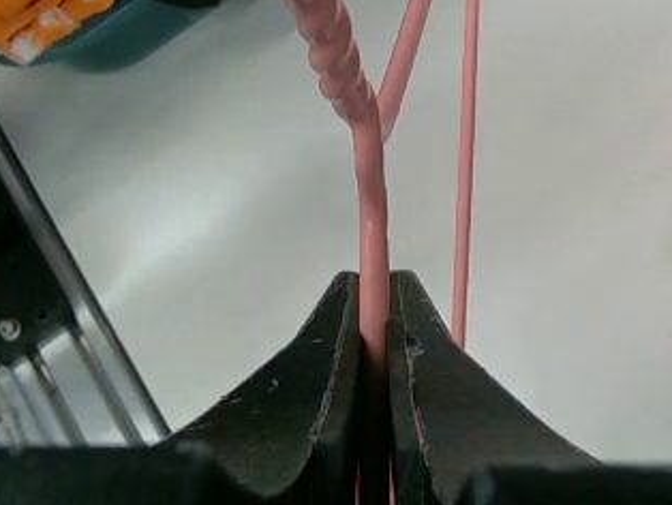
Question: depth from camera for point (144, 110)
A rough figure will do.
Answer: 23 inches

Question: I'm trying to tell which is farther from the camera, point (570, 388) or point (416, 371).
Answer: point (570, 388)

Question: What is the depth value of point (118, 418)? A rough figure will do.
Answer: 20 inches

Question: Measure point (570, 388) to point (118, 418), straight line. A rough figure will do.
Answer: 10 inches

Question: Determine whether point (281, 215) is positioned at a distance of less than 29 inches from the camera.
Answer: yes

